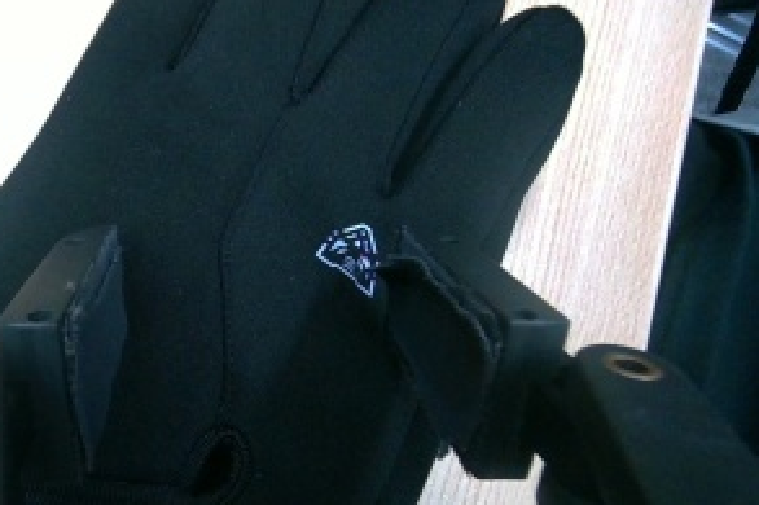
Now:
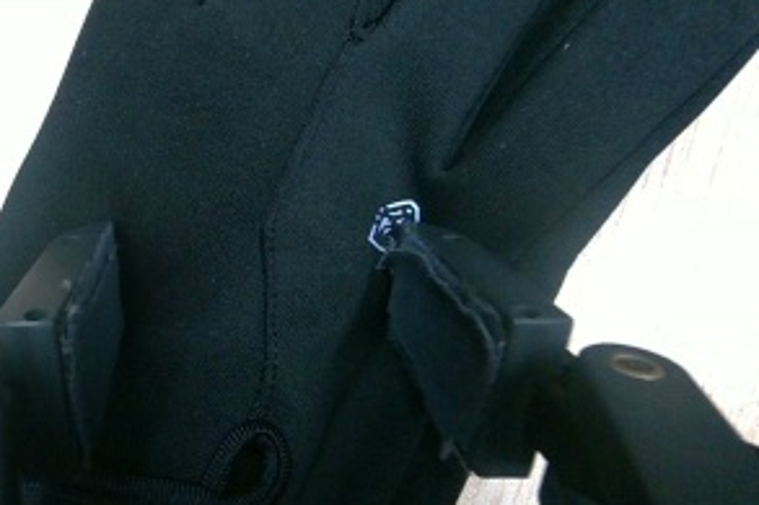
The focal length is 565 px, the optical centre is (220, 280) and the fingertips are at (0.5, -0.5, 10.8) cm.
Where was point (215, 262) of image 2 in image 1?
[181, 275]
